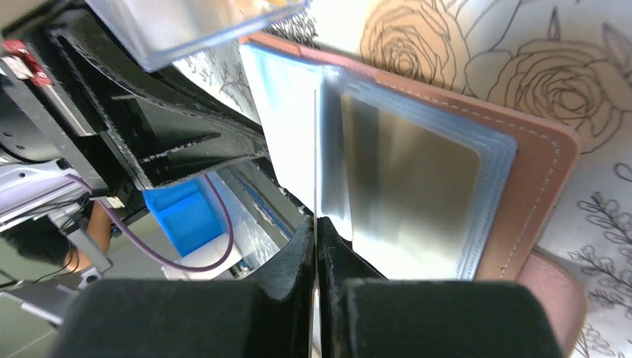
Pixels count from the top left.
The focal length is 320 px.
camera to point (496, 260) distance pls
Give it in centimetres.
About 10.1 cm.

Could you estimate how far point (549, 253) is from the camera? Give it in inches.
About 3.5 in.

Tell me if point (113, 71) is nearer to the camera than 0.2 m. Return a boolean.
True

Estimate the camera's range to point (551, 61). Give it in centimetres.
About 6.7 cm.

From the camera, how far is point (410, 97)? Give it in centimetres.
About 9.9 cm.

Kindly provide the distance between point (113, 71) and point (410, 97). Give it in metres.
About 0.139 m.

